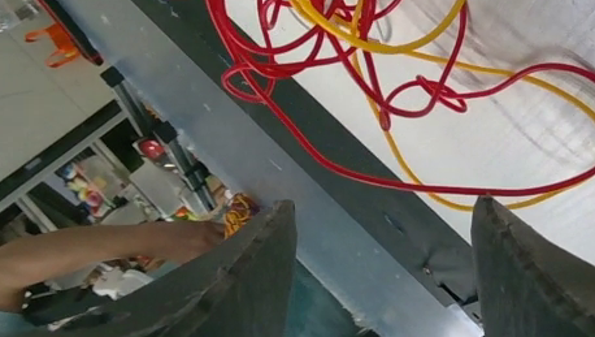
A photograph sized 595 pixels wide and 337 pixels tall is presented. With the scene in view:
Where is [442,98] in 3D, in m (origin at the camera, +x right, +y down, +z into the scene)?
(0.054, -0.026, 0.201)

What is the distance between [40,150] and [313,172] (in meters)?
2.643

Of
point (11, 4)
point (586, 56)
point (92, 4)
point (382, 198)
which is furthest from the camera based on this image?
point (11, 4)

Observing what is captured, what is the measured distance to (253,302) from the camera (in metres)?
0.104

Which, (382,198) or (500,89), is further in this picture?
(382,198)

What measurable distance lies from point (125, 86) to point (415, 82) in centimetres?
75.4

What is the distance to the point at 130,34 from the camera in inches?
23.56

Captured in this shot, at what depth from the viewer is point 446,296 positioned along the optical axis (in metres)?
0.378

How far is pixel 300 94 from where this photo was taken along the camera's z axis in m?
0.328

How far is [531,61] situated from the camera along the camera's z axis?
15.3cm

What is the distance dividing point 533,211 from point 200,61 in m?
0.308

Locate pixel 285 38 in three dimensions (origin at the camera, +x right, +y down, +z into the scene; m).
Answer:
(-0.005, -0.066, 0.284)

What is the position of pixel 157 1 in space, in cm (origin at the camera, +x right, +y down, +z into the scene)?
(-10.0, -12.2, 42.6)

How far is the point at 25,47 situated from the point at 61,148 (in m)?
0.505

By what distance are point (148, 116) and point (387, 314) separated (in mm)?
567

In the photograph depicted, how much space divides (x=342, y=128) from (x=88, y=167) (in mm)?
2737

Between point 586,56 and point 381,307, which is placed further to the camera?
point 381,307

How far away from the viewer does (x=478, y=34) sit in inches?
6.47

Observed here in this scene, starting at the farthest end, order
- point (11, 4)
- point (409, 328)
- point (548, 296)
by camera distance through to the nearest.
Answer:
1. point (11, 4)
2. point (409, 328)
3. point (548, 296)

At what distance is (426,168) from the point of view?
0.261 meters

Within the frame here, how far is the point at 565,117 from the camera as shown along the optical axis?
0.158 meters

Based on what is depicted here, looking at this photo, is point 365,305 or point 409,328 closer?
point 409,328

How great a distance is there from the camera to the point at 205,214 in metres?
1.142
